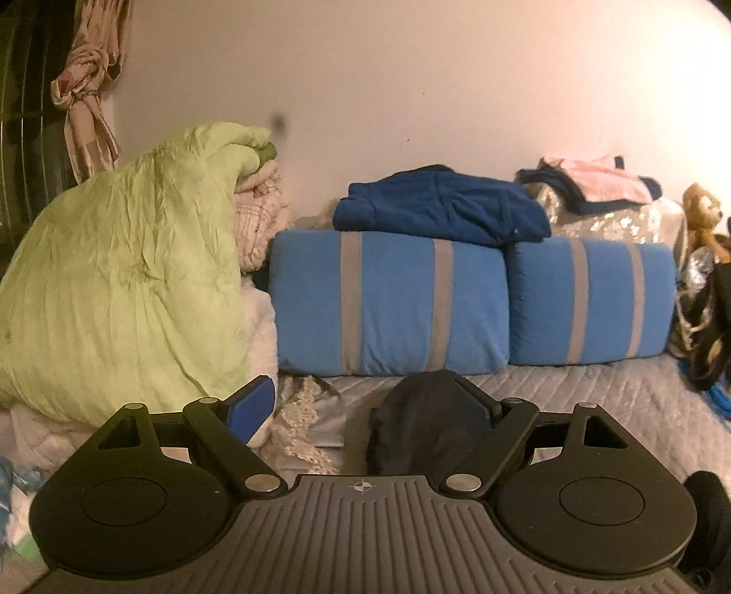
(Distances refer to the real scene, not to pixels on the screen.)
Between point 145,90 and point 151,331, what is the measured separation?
86.1 centimetres

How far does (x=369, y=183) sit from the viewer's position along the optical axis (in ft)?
2.84

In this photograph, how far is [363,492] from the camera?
0.06m

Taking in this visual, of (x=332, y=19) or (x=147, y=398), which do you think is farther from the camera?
(x=332, y=19)

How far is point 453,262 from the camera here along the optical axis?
69.9 centimetres

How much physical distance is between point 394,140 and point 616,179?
0.63 metres

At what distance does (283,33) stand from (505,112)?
0.67 metres

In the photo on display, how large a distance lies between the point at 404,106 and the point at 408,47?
0.18m

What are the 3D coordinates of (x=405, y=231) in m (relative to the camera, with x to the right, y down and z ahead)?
(0.092, -0.156, 0.709)

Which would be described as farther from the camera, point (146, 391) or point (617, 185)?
point (617, 185)

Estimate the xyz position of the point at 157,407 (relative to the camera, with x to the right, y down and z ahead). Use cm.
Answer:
(-23.3, 11.8, 32.1)

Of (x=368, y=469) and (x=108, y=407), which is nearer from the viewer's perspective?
(x=108, y=407)

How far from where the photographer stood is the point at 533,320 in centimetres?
70.2

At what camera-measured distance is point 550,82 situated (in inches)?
29.10

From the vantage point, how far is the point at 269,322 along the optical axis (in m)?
0.65

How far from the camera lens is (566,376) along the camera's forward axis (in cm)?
69.4

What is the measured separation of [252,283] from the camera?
2.356ft

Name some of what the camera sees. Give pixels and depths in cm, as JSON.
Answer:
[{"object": "dark garment", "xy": [420, 429], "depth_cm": 52.1}]
